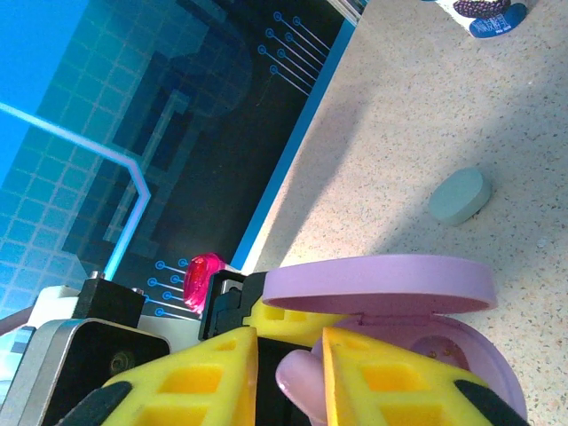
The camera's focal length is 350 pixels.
Prompt: Going by the picture, should the pale blue-green closed case at <459, 195> be shifted left or right to make it less off-centre?
a: left
b: right
Response: a

Prompt: The pale blue-green closed case at <459, 195> sits toward which compass direction, west or east, if this photo was taken with the camera level and looking south?
a: east
b: west
Response: b

